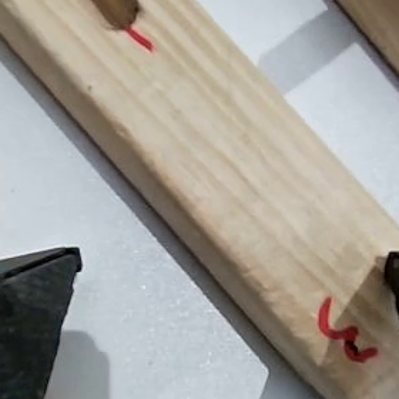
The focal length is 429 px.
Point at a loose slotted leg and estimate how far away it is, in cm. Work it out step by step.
Pixel: (196, 139)
Edge pixels: (152, 204), (278, 93)
Apparent size = sqrt((278 - 152)**2 + (204 - 93)**2) = 168 px
True size ~ 4.4 cm
Distance from the camera = focal length * true size / apparent size = 429 * 4.4 / 168 = 11.2 cm
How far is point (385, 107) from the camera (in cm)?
13.2
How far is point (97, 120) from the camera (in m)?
0.107
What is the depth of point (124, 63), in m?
0.107
